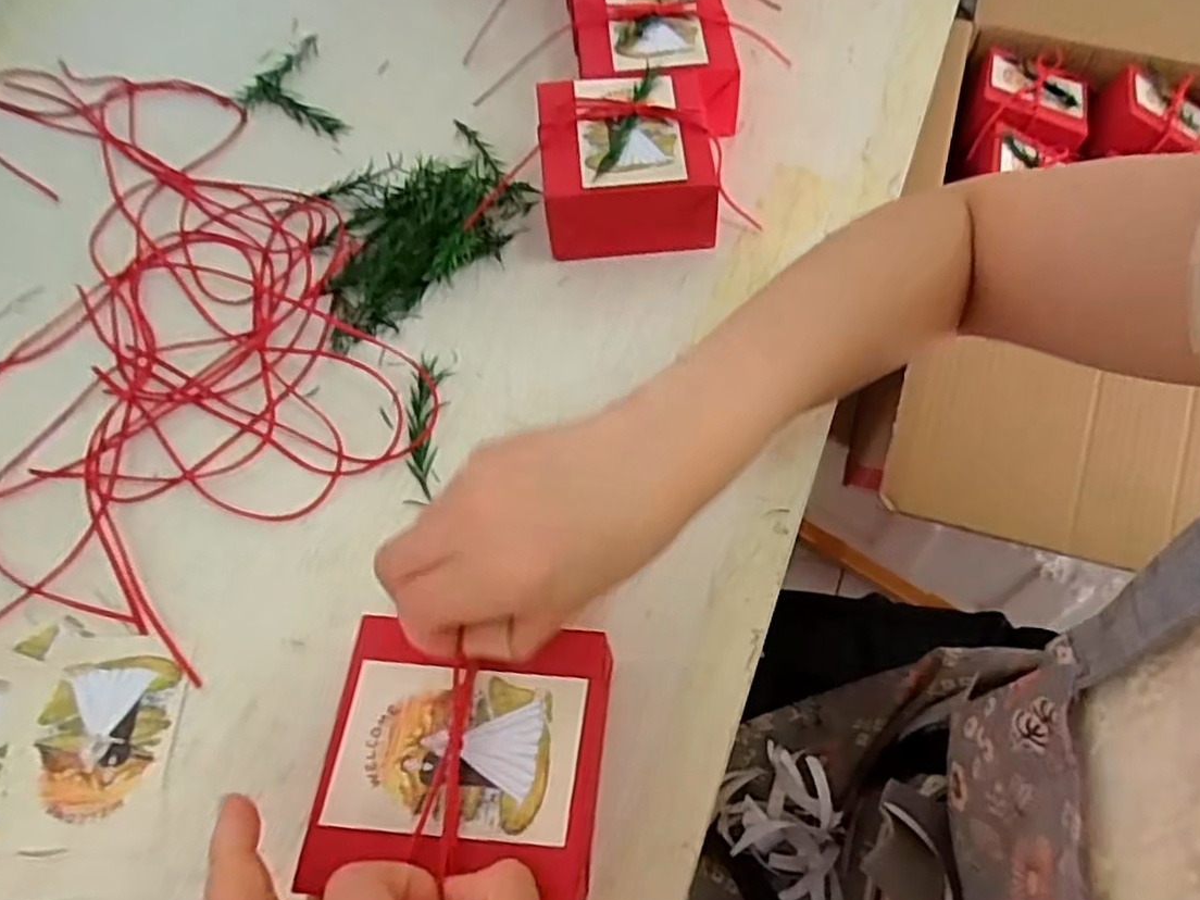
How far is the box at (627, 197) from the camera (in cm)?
46.6
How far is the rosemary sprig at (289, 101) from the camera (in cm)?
53.0
